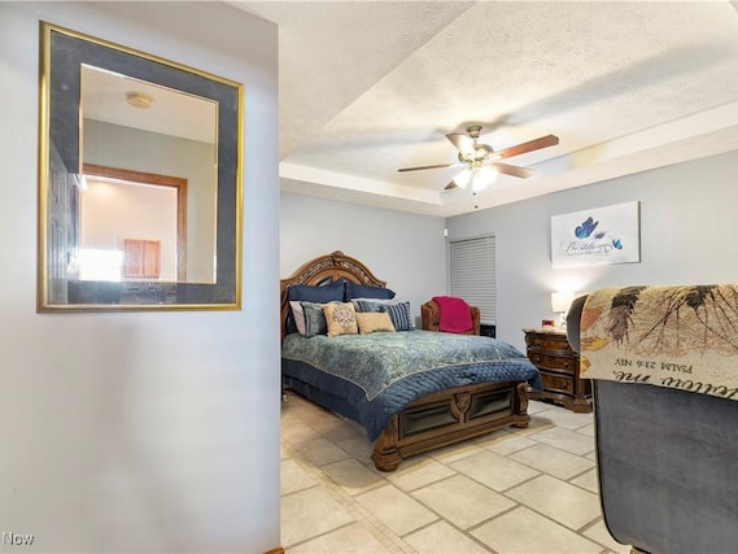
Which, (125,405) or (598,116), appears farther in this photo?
(598,116)

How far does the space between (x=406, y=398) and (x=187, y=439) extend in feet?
4.67

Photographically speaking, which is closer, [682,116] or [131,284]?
[131,284]

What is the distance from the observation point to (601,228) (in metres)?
4.15

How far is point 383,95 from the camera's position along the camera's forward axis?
2754mm

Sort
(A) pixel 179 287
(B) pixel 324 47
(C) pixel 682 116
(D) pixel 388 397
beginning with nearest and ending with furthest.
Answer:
(A) pixel 179 287
(B) pixel 324 47
(D) pixel 388 397
(C) pixel 682 116

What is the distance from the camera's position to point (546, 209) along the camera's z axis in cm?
475

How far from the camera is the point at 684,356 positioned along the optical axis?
3.13 feet

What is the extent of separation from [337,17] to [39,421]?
1913 mm

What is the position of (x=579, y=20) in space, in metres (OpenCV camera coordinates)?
(1.11, -1.35, 1.97)

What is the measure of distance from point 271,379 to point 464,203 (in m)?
4.26

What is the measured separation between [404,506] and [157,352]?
154cm

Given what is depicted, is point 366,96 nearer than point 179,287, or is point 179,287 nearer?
point 179,287

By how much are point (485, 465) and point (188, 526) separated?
6.21 feet

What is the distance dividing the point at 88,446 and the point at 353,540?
121 centimetres

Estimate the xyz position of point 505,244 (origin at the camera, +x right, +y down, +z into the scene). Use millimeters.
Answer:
(1904, -452, 5260)

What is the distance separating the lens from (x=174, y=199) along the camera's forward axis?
154cm

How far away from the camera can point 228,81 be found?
1615mm

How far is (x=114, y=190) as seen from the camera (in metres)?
1.42

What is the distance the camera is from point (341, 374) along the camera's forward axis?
3077 mm

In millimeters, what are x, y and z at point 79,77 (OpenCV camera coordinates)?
(-994, -687, 1328)

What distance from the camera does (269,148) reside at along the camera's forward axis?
1698mm

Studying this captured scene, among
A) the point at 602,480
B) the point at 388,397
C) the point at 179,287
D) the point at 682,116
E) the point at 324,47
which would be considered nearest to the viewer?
the point at 602,480
